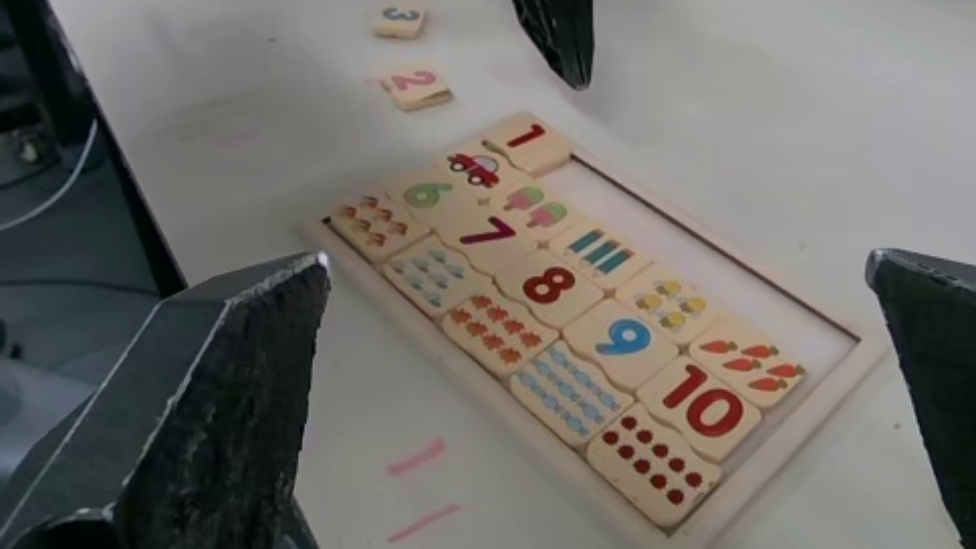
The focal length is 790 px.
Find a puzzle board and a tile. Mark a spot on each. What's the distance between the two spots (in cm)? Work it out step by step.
Puzzle board: pixel (666, 392), depth ≈ 26.8 cm
Tile: pixel (638, 455), depth ≈ 24.9 cm
Offset across the image ≈ 2.0 cm
Depth offset = 26.8 - 24.9 = 1.9 cm
Total distance = √(offset across the image² + depth offset²) = √(2.0² + 1.9²) = 2.8 cm
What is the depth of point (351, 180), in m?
0.352
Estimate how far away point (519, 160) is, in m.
0.360
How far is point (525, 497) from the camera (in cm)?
24.1
